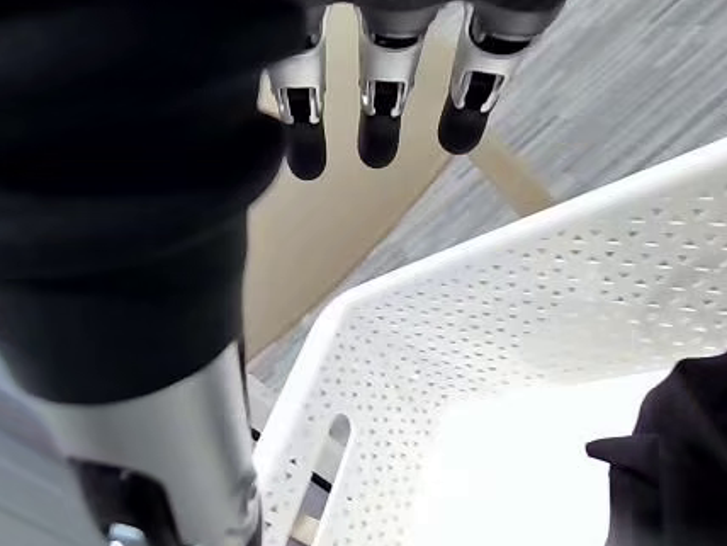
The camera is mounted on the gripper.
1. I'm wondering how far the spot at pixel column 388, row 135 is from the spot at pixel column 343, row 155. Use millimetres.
251 millimetres
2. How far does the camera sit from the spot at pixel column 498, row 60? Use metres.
0.122 metres
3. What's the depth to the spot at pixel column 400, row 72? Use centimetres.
15.3 centimetres
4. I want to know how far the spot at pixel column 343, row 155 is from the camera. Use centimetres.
41.9 centimetres
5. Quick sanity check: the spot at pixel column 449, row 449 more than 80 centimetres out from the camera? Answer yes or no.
no
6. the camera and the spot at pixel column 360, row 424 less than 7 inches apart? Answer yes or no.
no
